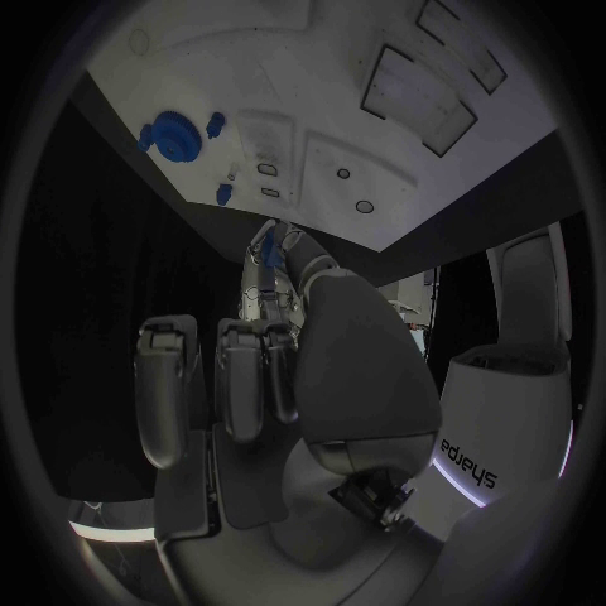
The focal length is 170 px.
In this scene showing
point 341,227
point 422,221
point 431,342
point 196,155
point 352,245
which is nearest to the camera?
point 196,155

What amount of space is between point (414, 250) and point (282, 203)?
23.2 centimetres

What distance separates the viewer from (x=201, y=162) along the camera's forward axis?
174 millimetres

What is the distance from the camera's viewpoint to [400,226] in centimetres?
20.2

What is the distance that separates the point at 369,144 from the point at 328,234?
0.181 meters

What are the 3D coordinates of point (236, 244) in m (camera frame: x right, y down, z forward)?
(-0.188, -0.140, 0.480)

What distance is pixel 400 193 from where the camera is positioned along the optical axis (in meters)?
0.148

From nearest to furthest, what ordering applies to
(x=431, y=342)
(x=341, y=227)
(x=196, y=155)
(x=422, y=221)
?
(x=196, y=155) < (x=422, y=221) < (x=341, y=227) < (x=431, y=342)

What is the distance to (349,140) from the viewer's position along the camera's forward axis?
12.0 centimetres

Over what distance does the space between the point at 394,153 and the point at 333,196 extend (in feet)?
0.282

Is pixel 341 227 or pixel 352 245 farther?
pixel 352 245

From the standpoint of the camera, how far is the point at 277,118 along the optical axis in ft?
0.369

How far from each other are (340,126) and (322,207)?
109mm

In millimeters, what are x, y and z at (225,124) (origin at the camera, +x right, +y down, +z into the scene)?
(-73, -141, 123)

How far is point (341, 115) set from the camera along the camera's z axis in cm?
10.0

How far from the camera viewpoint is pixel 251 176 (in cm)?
18.3

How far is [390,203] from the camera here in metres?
0.168

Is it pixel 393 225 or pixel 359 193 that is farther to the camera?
pixel 393 225

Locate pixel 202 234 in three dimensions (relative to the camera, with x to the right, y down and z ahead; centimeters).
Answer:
(-29.4, -16.6, 45.2)

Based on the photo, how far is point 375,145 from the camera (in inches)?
4.52

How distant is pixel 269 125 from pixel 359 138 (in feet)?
0.257

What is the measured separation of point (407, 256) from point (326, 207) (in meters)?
0.184

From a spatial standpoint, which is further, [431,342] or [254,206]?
[431,342]
